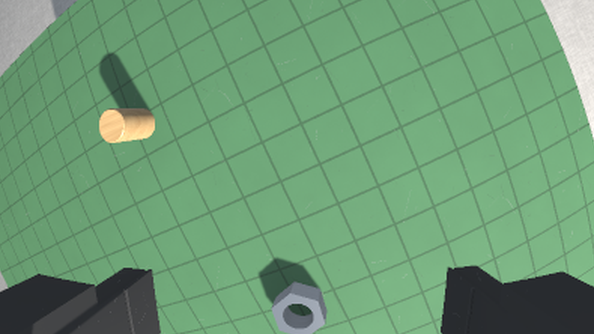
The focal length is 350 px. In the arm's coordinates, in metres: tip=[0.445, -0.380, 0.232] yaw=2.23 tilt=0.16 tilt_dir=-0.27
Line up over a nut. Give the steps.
Nut: at (293, 319)
Where the gripper would land: (330, 193)
Gap right in the image: about -0.029 m
Gap up in the image: about -0.108 m
Image right, in the arm's axes = (cos(yaw), sin(yaw)) = (cos(2.23), sin(2.23)) = (-0.612, 0.790)
Image up, in the arm's axes = (-sin(yaw), cos(yaw)) = (-0.790, -0.612)
Move = gap right * image right + gap up * image up = -0.029 * (-0.612, 0.790) + (-0.108) * (-0.790, -0.612) = (0.103, 0.043) m
New position = tip + move = (0.445, -0.380) + (0.103, 0.043) = (0.548, -0.337) m
Length of the move = sqrt(0.103^2 + 0.043^2) = 0.112 m
Lined up to begin with (within 0.02 m)? 0.112 >= 0.02, so no
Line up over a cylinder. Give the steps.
Cylinder: at (127, 124)
Where the gripper would land: (330, 193)
Gap right in the image: about -0.146 m
Gap up in the image: about 0.057 m
Image right, in the arm's axes = (cos(yaw), sin(yaw)) = (cos(2.23), sin(2.23)) = (-0.612, 0.790)
Image up, in the arm's axes = (-sin(yaw), cos(yaw)) = (-0.790, -0.612)
Move = gap right * image right + gap up * image up = -0.146 * (-0.612, 0.790) + 0.057 * (-0.790, -0.612) = (0.044, -0.150) m
New position = tip + move = (0.445, -0.380) + (0.044, -0.150) = (0.489, -0.530) m
Length of the move = sqrt(0.044^2 + (-0.150)^2) = 0.156 m
Lined up to begin with (within 0.02 m)? 0.156 >= 0.02, so no
